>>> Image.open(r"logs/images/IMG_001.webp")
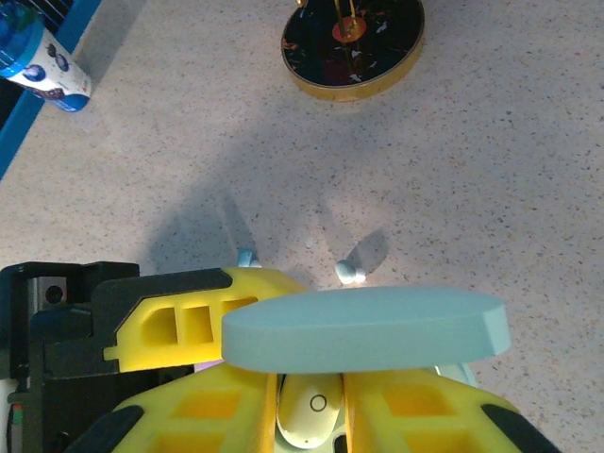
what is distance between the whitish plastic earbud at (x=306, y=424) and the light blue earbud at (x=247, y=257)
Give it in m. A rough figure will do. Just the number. 0.27
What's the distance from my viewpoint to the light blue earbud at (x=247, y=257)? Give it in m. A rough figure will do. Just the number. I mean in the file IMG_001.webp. 0.35
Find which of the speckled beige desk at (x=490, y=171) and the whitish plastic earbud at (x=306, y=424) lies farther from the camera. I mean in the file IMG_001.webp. speckled beige desk
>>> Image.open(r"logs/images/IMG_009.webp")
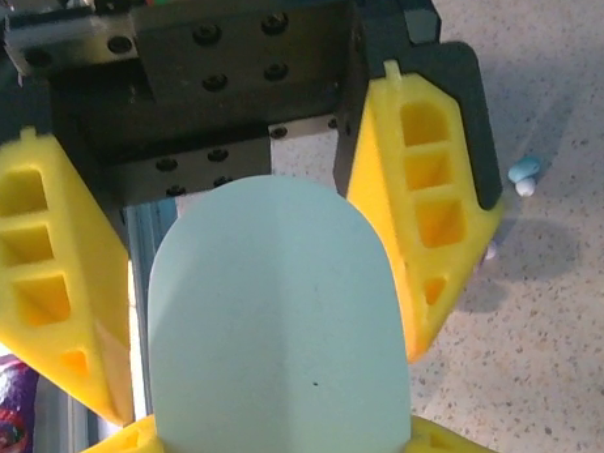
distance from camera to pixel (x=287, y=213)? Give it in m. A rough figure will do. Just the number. 0.08
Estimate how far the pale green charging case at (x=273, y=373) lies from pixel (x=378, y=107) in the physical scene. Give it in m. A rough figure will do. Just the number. 0.07
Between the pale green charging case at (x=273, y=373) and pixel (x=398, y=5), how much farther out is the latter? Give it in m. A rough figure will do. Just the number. 0.05
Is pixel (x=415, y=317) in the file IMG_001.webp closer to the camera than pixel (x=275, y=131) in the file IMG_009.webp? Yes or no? Yes
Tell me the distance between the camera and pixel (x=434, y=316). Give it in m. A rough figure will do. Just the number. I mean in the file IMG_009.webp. 0.11
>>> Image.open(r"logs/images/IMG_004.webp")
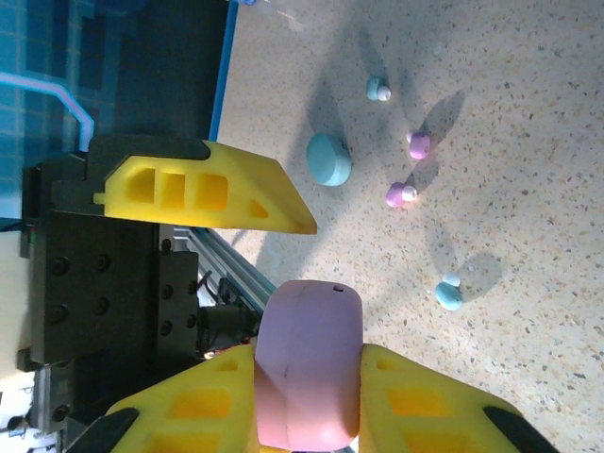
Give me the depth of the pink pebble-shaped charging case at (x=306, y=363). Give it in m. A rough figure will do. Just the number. 0.08
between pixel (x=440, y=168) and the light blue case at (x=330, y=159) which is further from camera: light blue case at (x=330, y=159)
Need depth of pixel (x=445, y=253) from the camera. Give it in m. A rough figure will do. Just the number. 0.28
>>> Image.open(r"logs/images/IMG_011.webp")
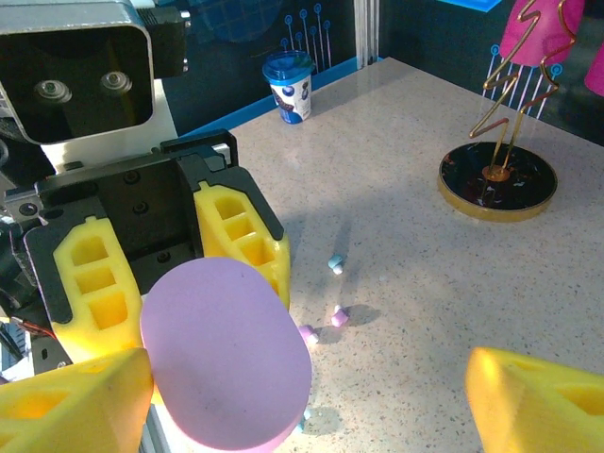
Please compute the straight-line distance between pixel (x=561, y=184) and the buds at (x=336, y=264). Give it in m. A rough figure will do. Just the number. 0.35
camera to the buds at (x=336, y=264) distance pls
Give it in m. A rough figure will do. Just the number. 0.47
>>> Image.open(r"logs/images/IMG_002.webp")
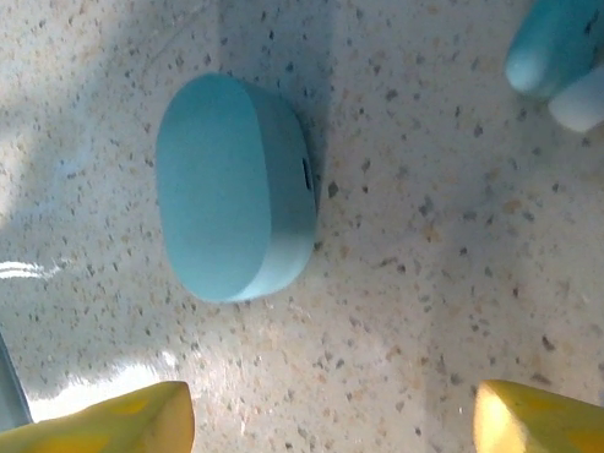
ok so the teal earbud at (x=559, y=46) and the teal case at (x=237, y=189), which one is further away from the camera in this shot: teal case
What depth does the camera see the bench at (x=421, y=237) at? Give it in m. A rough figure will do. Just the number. 0.11
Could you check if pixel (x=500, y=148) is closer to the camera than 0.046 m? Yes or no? No
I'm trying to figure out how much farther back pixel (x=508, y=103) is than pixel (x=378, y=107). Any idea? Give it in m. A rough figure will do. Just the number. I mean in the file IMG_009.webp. 0.27
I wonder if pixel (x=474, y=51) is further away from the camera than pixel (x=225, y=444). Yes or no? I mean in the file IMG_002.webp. No
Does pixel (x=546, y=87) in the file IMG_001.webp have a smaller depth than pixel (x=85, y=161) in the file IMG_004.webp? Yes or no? No
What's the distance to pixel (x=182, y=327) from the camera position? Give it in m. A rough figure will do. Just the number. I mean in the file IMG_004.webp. 0.17
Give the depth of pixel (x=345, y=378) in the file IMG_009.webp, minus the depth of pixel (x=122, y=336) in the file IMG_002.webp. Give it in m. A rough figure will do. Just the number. -0.11
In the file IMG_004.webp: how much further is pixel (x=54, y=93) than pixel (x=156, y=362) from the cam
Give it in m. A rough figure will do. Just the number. 0.44
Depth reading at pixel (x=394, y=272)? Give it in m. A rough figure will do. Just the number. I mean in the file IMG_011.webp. 0.46
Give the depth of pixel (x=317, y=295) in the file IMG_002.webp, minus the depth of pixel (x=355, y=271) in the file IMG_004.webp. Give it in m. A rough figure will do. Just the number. -0.23
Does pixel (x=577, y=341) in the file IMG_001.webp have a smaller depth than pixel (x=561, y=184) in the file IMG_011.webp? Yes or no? Yes
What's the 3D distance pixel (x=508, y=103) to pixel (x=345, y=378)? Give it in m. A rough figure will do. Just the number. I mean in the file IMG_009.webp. 0.37
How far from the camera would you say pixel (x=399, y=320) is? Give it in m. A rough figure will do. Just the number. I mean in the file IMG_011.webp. 0.42
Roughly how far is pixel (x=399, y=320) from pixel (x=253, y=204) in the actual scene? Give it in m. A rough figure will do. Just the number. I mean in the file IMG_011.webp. 0.32
